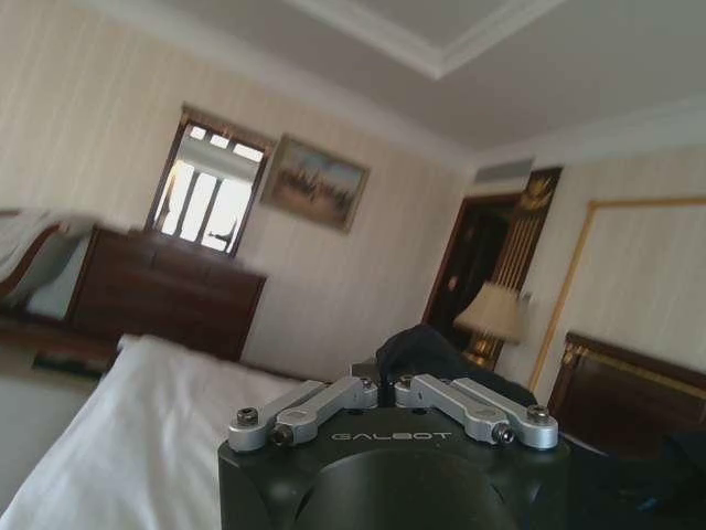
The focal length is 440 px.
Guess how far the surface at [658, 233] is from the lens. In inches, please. 84.0 inches
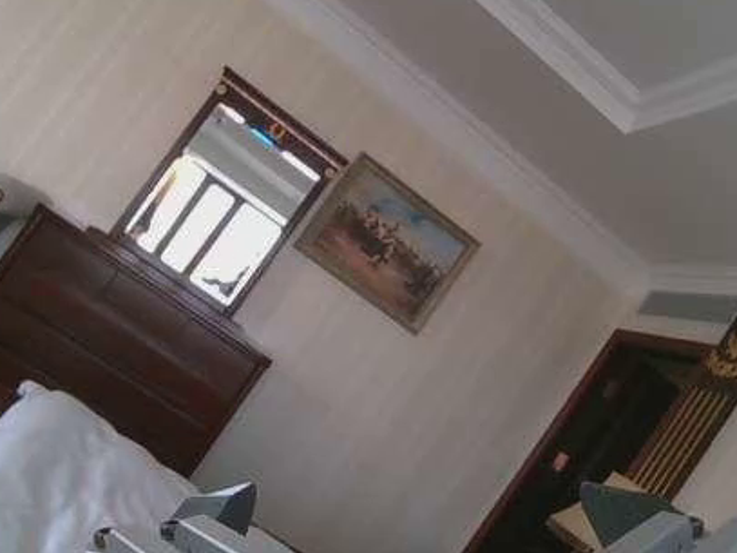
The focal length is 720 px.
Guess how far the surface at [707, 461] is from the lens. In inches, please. 107.5 inches
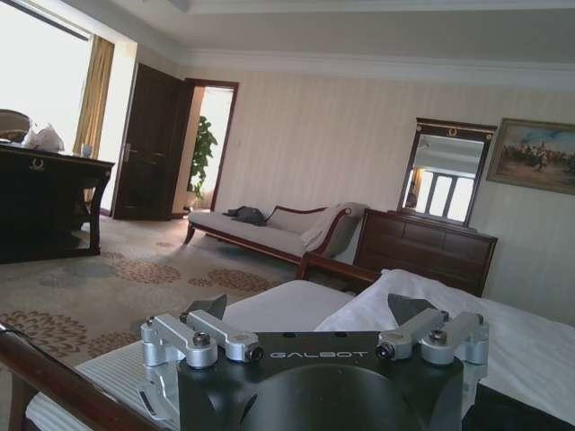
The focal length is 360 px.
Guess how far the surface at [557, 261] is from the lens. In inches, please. 121.3 inches
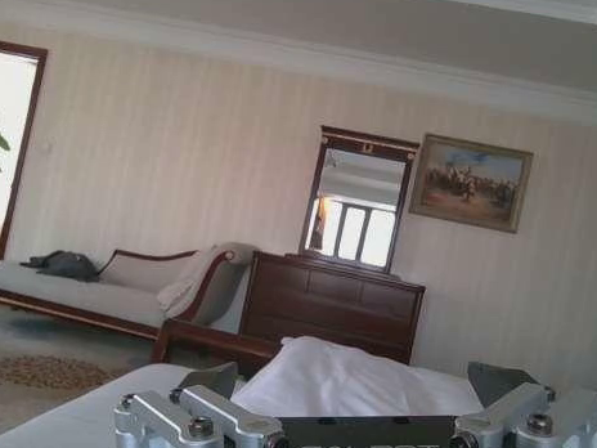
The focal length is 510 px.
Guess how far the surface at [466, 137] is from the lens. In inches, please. 144.1 inches
